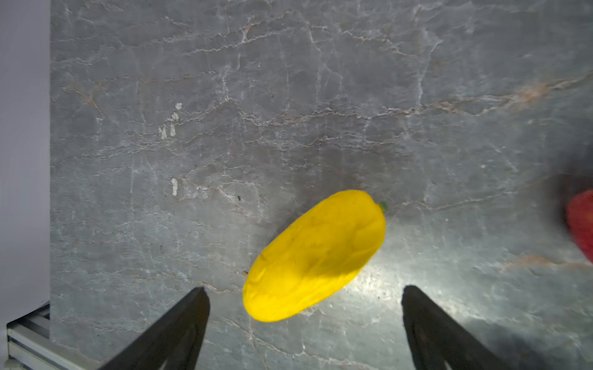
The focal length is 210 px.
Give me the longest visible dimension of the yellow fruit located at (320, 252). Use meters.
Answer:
0.112 m
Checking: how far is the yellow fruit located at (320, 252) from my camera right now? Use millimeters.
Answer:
118 mm
